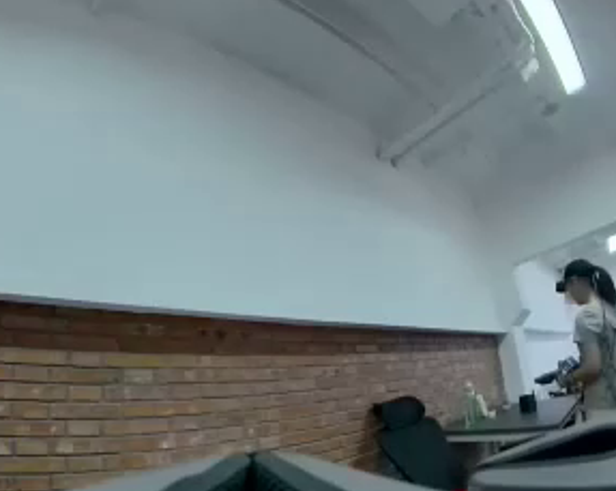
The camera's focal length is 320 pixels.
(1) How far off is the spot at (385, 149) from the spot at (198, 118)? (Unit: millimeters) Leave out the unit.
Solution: 1536
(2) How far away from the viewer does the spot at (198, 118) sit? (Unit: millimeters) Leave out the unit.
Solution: 1450
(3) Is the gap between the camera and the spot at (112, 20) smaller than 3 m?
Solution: yep
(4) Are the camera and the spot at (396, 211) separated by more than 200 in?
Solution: nope
